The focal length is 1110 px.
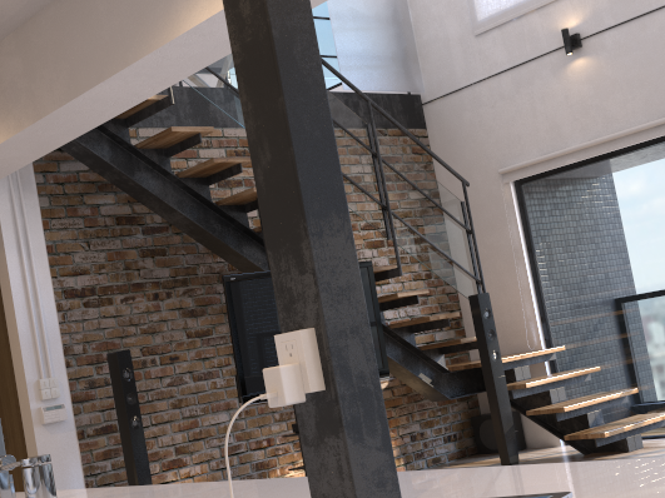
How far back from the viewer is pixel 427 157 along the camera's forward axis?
917 cm

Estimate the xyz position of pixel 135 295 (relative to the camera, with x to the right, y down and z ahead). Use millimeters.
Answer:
(-1249, 298, 6981)

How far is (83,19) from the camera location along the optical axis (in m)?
4.57

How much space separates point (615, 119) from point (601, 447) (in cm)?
228

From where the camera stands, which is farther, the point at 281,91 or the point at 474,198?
the point at 474,198

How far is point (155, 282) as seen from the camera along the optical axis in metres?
7.11

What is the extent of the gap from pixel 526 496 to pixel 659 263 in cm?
666

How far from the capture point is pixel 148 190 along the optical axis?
6548 mm

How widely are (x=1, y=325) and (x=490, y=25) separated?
14.1 feet

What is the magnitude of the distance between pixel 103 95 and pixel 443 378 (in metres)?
4.15

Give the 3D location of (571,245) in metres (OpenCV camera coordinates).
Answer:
(1.76, -0.02, 8.40)

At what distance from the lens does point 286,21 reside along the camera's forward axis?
68.6 inches

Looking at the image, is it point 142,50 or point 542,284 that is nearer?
point 142,50

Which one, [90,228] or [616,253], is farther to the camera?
[616,253]

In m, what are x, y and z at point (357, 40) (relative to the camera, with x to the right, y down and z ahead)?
(0.19, -1.62, 8.77)

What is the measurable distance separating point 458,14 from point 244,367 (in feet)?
13.0

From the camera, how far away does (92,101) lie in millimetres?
4768

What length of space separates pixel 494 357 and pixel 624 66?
2.22 meters

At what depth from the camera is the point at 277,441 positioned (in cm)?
753

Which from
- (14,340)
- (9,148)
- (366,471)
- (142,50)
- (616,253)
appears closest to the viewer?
(366,471)

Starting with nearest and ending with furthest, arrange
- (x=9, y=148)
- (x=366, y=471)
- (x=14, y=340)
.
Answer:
(x=366, y=471), (x=9, y=148), (x=14, y=340)

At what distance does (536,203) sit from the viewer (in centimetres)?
859

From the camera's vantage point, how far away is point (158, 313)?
23.2 feet
